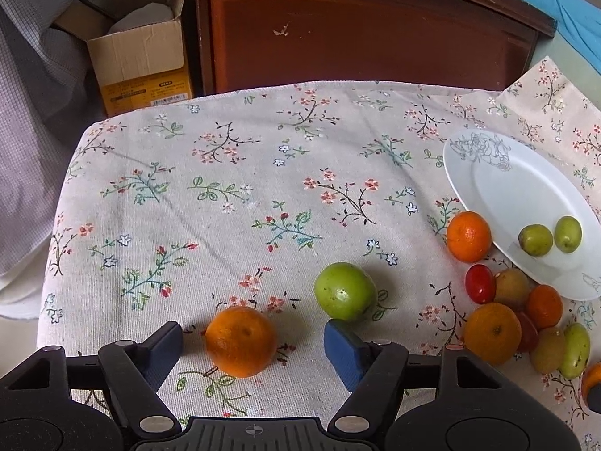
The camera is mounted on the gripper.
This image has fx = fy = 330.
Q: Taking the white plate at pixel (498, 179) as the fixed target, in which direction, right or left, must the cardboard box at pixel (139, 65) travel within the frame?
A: Right
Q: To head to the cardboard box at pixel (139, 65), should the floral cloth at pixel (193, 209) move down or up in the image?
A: Up
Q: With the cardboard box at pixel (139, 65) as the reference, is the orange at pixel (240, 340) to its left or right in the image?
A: Right
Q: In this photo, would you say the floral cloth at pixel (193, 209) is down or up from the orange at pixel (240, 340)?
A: Up
